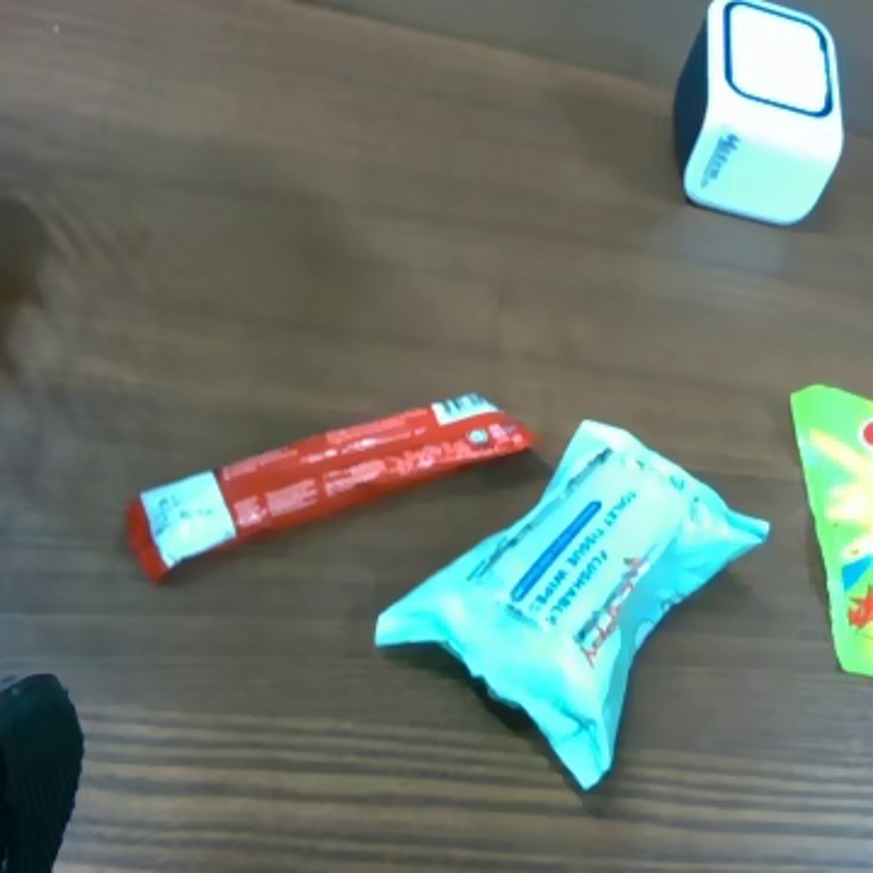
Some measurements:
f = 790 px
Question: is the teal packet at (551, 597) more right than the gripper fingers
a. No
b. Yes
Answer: b

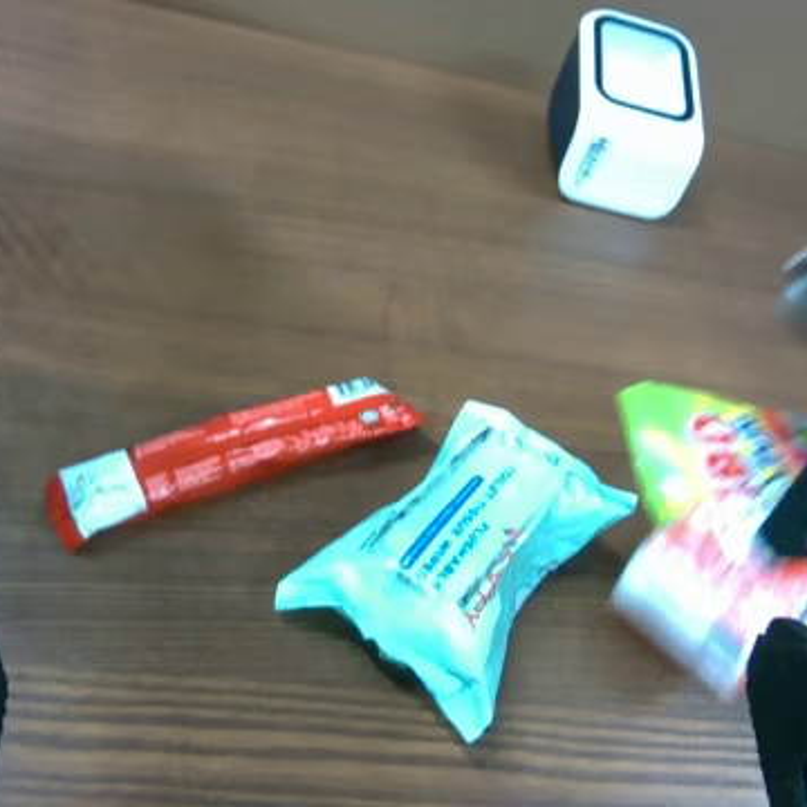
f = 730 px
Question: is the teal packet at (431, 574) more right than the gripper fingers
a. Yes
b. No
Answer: a

